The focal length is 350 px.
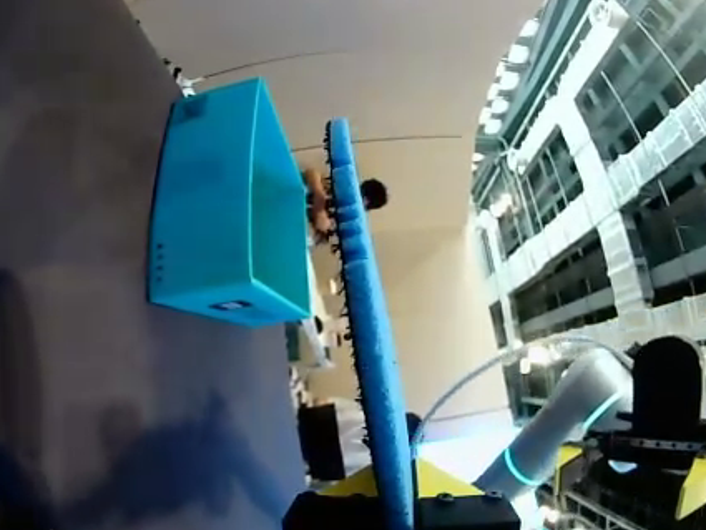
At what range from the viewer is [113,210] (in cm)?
31.6

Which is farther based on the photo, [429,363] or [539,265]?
[539,265]

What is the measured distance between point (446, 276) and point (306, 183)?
4.089 ft

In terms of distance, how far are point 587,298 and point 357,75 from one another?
4.853 metres

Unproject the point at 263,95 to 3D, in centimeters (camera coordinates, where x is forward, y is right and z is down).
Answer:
(46.9, -13.9, -25.4)

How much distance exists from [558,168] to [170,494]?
6322 mm

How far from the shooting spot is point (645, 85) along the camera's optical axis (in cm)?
299.2

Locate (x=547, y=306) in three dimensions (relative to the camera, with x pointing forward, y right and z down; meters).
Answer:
(5.803, 3.599, 0.686)

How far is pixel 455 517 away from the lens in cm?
5.7

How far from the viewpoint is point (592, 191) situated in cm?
397.3

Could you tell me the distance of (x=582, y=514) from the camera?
415.7 centimetres

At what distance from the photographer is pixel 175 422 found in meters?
0.368

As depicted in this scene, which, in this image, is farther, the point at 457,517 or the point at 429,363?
the point at 429,363

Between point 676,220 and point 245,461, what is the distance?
5040 millimetres

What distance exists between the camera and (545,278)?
5801 millimetres

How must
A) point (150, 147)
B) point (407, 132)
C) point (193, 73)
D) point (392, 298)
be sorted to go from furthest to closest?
1. point (392, 298)
2. point (407, 132)
3. point (193, 73)
4. point (150, 147)

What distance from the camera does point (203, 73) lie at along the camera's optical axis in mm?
1605

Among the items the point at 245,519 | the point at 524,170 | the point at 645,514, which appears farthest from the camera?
the point at 524,170

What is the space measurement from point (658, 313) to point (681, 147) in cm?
201.4

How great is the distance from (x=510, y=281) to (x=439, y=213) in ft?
14.004

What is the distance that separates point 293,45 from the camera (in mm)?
1541

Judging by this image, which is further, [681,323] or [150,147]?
[681,323]

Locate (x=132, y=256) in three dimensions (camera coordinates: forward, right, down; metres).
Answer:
(0.346, -0.254, -0.020)
